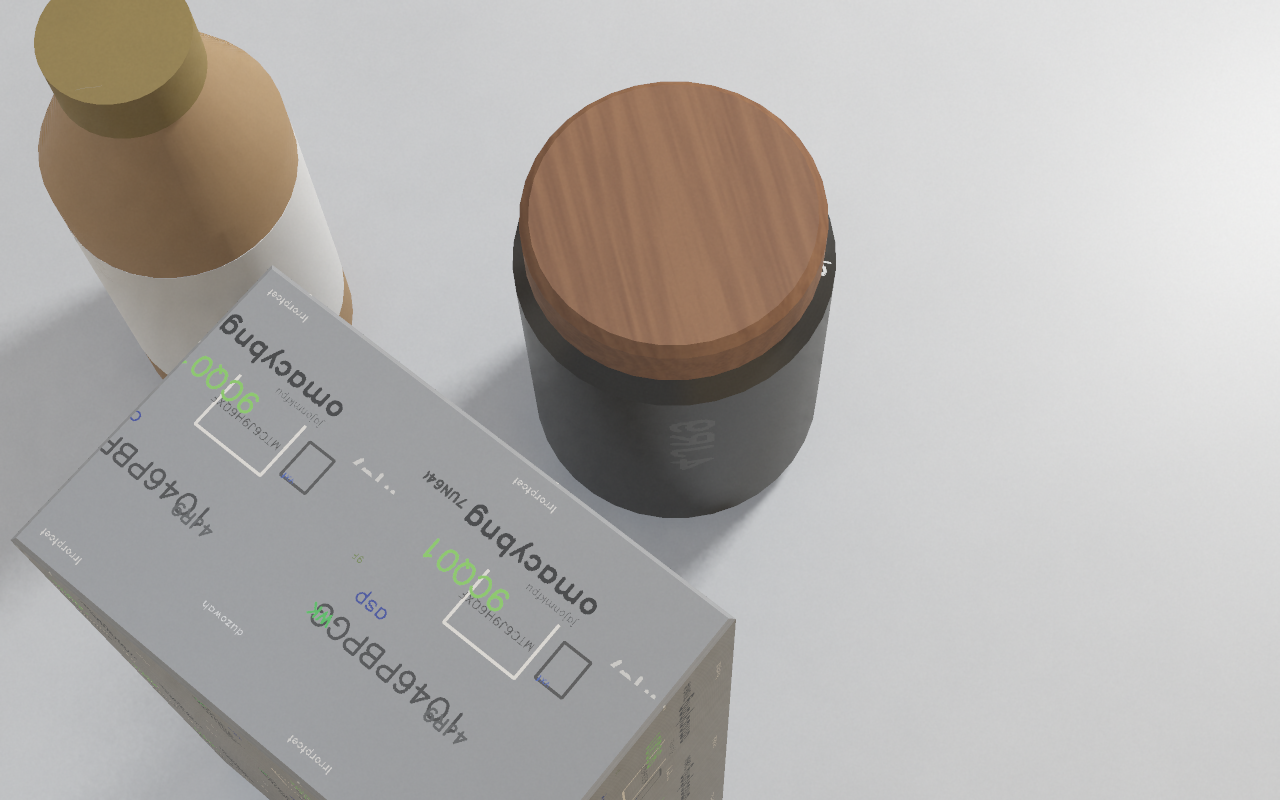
depth at pixel <1245, 497> (centimetres): 50
camera distance the jar near <674, 296> minus pixel <346, 547> (centimetres): 9
estimated depth of the bottle near <175, 169> (centimetres): 41
pixel <204, 670> range from camera (centimetres): 32
